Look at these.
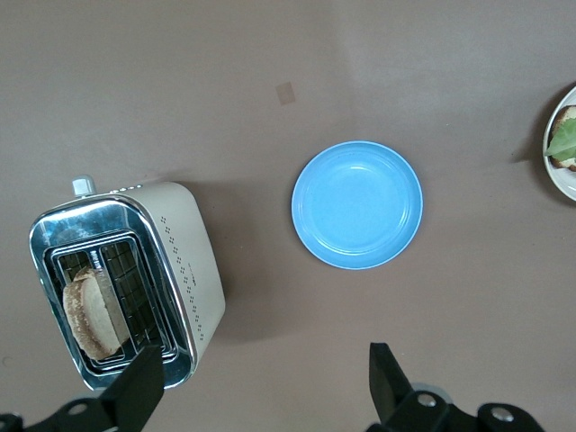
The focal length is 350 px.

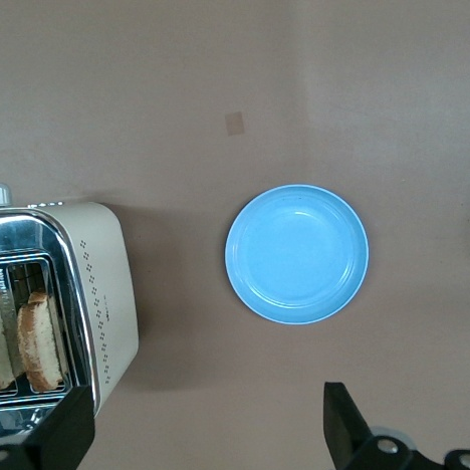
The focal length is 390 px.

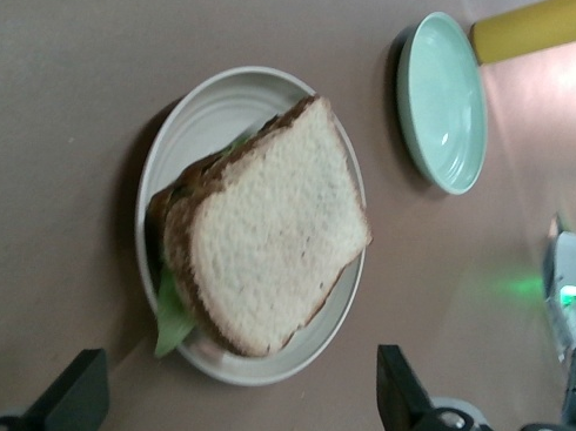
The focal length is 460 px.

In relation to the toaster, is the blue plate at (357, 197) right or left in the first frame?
Right

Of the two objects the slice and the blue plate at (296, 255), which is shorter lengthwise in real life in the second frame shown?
The slice

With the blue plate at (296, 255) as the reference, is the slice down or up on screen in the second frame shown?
Down

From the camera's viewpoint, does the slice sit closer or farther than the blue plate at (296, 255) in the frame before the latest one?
Closer

